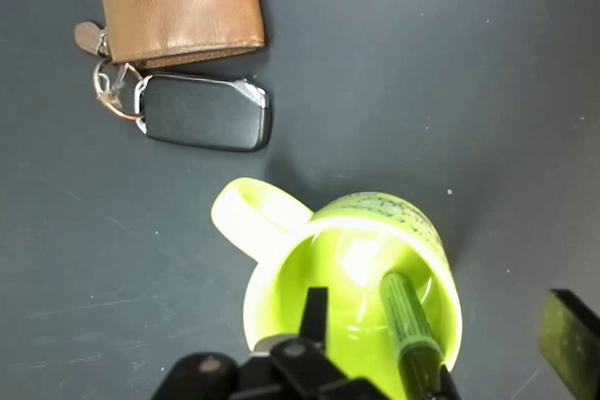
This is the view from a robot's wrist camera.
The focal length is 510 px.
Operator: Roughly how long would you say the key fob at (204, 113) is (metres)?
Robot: 0.075 metres.
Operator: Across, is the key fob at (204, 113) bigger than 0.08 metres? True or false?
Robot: false
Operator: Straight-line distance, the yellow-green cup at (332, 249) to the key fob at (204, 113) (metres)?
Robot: My estimate is 0.100 metres.
